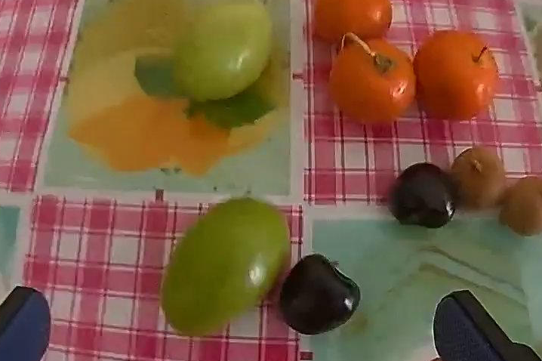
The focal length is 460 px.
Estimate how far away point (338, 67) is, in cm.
20.0
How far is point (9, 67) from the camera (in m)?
0.27
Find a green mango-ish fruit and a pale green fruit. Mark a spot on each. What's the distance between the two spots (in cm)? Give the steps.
Green mango-ish fruit: pixel (228, 258), depth ≈ 16.7 cm
Pale green fruit: pixel (223, 50), depth ≈ 20.7 cm
Gap in the image plane ≈ 8.5 cm
Depth gap = 20.7 − 16.7 = 4.0 cm
Total distance = √(gap in the image plane² + depth gap²) = √(8.5² + 4.0²) = 9.4 cm
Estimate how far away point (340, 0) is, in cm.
21.1
